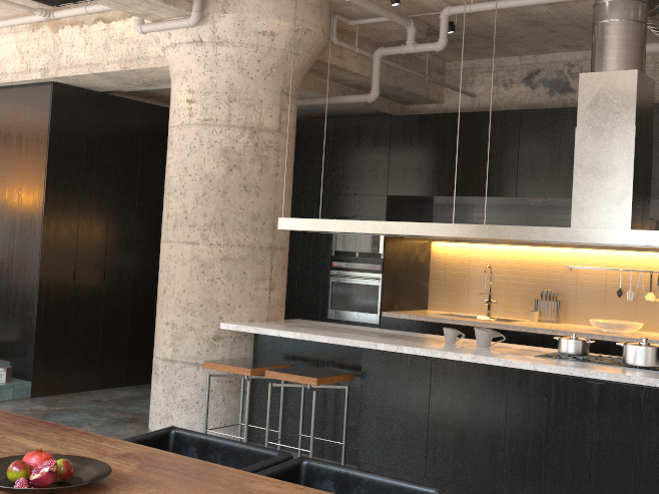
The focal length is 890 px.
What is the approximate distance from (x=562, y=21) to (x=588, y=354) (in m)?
3.60

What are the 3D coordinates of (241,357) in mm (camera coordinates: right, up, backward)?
(-698, -876, -7111)

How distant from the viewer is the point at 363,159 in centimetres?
952

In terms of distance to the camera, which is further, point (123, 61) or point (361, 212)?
point (361, 212)

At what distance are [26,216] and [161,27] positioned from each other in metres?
2.74

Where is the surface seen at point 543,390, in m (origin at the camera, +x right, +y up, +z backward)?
(1.29, -0.86, -5.39)

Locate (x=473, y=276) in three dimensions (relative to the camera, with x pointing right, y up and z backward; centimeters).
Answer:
(159, -32, -983)

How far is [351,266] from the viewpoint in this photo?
9.57 m

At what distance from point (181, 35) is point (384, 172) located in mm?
3043

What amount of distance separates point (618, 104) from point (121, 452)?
3.71 m

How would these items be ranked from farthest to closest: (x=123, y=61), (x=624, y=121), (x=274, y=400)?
1. (x=123, y=61)
2. (x=274, y=400)
3. (x=624, y=121)

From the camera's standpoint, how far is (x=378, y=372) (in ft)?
19.9

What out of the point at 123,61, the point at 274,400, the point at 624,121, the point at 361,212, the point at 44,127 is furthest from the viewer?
the point at 361,212

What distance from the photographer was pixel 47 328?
8.58 m

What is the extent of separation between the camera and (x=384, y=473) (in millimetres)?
6034

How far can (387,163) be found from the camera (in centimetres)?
934

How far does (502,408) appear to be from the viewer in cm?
554

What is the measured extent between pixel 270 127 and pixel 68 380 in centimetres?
349

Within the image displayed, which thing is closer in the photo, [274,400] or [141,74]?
[274,400]

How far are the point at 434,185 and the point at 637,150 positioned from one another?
3647mm

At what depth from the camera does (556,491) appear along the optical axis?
532cm

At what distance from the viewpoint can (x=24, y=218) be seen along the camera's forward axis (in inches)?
340

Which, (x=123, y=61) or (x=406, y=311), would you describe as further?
(x=406, y=311)
